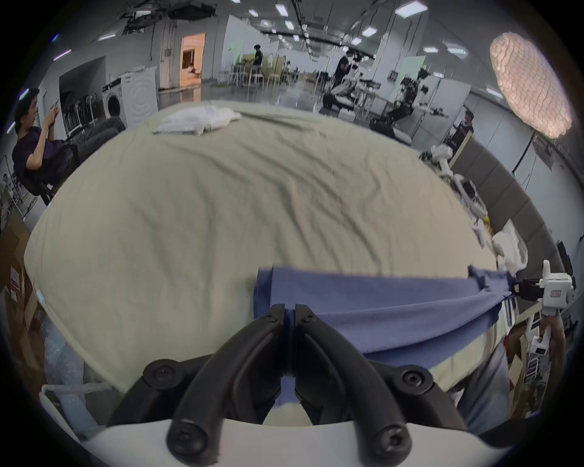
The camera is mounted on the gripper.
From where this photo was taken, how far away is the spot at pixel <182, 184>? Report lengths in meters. 0.278 m
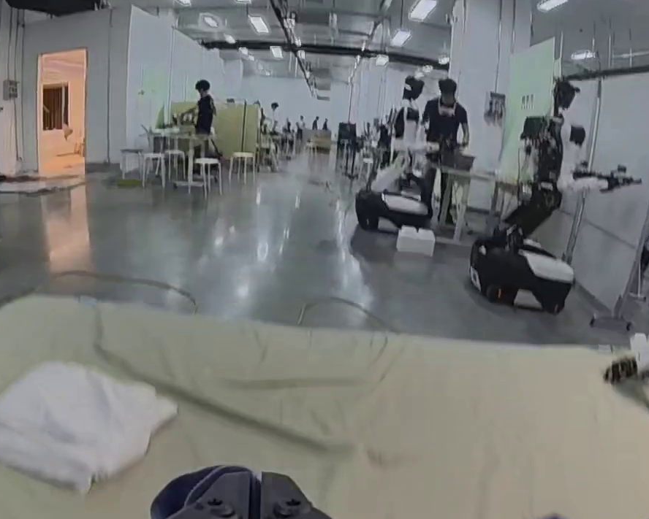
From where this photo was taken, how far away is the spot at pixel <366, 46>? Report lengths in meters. 6.724 m
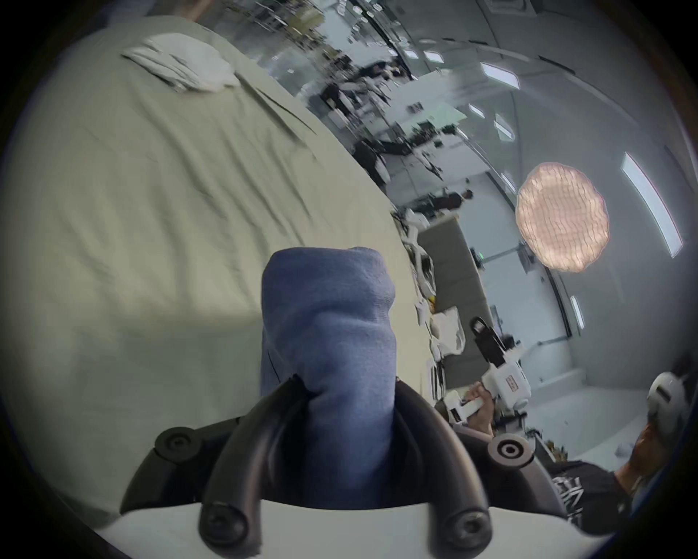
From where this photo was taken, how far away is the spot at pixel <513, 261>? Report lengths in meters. 4.807 m
